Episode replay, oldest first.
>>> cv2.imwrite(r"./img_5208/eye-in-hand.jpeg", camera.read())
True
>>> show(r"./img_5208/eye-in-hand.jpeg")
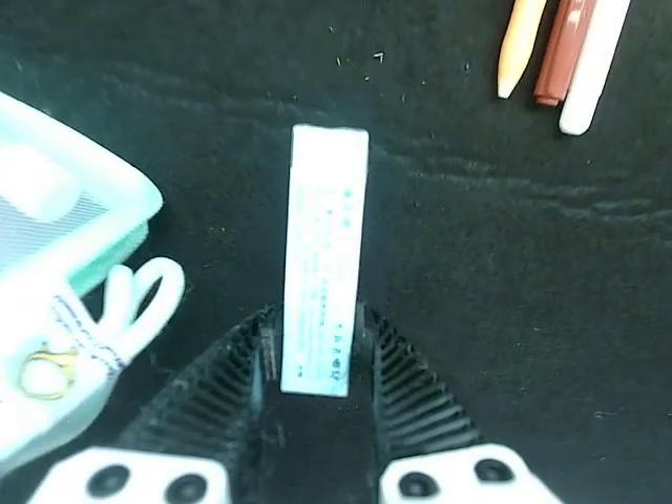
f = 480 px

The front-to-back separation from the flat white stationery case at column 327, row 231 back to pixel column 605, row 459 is 5 inches.
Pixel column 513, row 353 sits 10 inches from the camera.
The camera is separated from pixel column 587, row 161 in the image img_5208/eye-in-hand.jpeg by 9 inches.
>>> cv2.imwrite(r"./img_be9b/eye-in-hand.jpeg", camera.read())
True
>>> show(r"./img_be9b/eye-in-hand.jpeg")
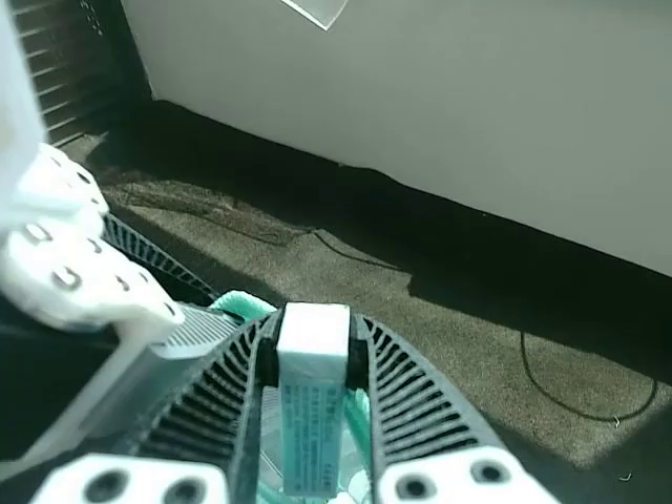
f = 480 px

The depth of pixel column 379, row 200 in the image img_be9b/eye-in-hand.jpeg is 22 inches.
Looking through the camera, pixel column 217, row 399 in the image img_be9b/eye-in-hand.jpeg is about 4 inches away.
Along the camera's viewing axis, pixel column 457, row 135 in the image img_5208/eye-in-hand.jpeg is 9 inches out.
